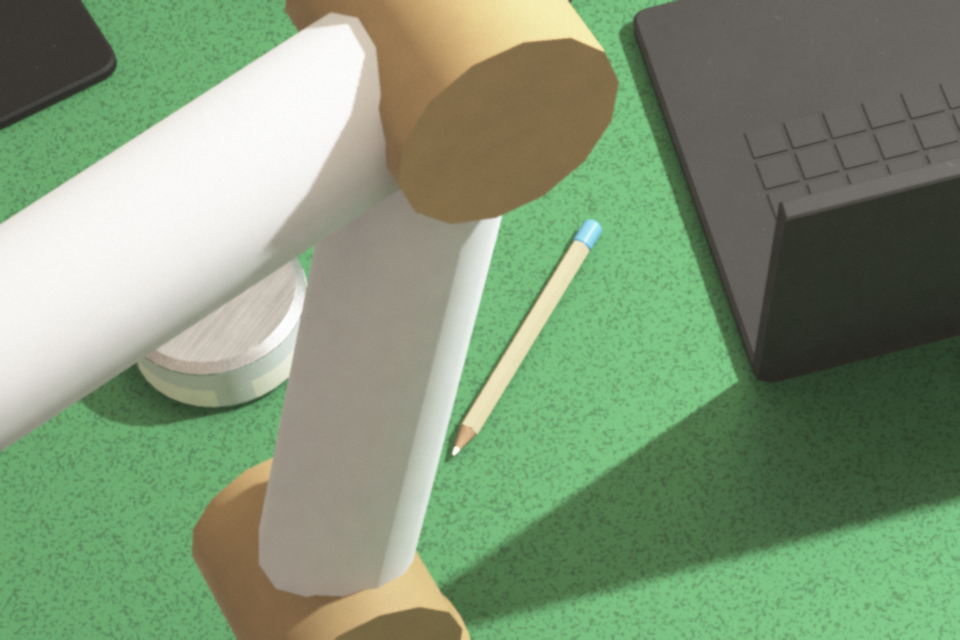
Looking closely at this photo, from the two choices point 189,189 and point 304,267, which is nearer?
point 189,189

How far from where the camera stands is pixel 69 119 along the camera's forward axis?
143.6 centimetres

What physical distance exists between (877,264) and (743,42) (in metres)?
0.25

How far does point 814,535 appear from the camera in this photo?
4.121 feet

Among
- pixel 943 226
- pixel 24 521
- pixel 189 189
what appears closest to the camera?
pixel 189 189

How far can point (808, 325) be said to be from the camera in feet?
4.06

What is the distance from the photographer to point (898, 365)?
130.1 cm

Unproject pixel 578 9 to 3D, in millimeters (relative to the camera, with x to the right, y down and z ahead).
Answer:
(48, -153, 1441)

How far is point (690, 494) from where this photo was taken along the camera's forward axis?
1275 mm

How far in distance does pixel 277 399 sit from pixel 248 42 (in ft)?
0.71

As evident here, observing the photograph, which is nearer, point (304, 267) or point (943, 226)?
point (943, 226)

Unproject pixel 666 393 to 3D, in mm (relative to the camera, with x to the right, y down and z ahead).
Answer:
(83, 33, 1306)

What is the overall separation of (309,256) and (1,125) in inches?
7.02

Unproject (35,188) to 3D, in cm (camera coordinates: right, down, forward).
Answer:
(-21.4, -6.3, 141.3)

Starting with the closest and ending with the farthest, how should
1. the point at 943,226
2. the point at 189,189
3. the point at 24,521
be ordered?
the point at 189,189, the point at 943,226, the point at 24,521

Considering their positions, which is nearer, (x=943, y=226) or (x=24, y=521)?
(x=943, y=226)

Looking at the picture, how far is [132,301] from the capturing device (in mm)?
898

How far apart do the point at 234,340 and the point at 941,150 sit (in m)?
0.34

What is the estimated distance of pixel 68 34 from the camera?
1457mm

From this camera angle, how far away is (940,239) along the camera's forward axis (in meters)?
1.17

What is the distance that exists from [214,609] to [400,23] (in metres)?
0.43

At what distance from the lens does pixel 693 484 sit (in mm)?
1277

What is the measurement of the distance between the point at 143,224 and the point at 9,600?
1.395 ft
